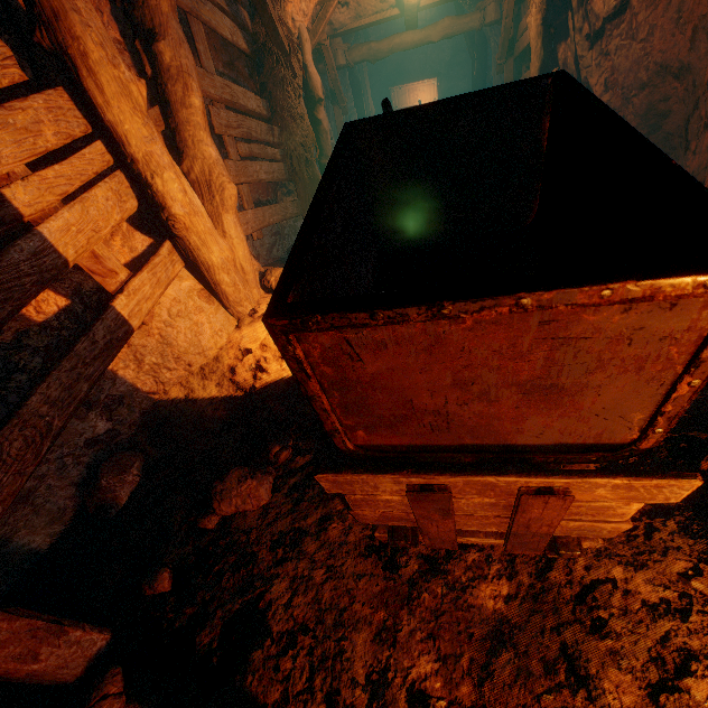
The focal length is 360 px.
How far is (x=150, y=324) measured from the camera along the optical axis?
2.68 metres

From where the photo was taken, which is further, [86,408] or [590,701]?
[86,408]

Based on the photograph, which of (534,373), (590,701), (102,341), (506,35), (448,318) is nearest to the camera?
(448,318)

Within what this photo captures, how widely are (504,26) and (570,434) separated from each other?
32.6 ft

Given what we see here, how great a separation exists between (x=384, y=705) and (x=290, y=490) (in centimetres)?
107

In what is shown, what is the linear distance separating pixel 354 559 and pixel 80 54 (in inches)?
124

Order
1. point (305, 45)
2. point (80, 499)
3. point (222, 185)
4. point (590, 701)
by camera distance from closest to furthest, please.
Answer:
1. point (590, 701)
2. point (80, 499)
3. point (222, 185)
4. point (305, 45)

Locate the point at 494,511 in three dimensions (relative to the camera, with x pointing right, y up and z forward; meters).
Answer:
(0.55, -0.61, 1.39)

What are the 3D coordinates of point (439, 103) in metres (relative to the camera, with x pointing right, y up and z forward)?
(0.41, 1.18, 1.69)

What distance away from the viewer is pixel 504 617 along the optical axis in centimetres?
158

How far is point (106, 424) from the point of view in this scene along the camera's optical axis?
2.61 meters

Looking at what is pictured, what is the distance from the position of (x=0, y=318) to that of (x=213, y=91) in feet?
10.5

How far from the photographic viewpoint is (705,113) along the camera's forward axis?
150 inches

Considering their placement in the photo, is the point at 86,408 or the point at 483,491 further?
the point at 86,408

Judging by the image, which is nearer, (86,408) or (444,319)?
(444,319)

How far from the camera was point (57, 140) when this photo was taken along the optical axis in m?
2.04

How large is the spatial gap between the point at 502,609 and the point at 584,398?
3.88 feet

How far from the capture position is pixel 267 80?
5.22 meters

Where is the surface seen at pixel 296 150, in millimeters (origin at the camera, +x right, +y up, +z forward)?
(-893, 3161, 5562)

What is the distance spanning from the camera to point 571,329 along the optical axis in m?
0.80

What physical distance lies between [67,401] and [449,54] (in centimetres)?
1977

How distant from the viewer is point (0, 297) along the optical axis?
5.55 ft

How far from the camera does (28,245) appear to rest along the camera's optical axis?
1.83 m
